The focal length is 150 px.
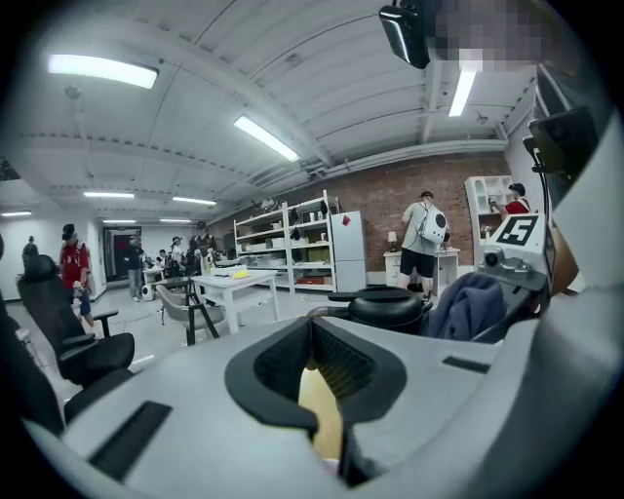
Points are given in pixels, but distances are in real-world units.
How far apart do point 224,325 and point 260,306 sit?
760 mm

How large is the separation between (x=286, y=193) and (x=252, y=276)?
3139 millimetres

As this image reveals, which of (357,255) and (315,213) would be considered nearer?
(357,255)

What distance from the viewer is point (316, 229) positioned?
3.344 meters

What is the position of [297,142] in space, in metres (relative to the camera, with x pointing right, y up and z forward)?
(-0.232, 1.928, 2.421)

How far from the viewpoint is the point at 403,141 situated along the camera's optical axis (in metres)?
2.356

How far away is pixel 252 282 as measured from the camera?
1.190 metres

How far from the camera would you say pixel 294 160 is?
2.368m

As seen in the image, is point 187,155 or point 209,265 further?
point 187,155

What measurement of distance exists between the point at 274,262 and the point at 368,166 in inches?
116.46

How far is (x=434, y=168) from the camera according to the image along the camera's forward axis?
7.145ft

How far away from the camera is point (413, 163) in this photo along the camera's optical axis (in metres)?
2.374

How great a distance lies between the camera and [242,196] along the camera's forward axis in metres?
4.508

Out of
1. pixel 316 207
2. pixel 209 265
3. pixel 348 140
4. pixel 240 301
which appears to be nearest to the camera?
pixel 240 301

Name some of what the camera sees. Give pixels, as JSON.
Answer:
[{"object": "kettle", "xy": [388, 311]}]

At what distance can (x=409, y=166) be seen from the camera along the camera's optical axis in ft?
7.949

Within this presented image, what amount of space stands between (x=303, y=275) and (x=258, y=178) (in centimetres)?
264.4

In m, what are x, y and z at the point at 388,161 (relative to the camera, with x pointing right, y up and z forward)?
(1.545, 1.680, 2.488)
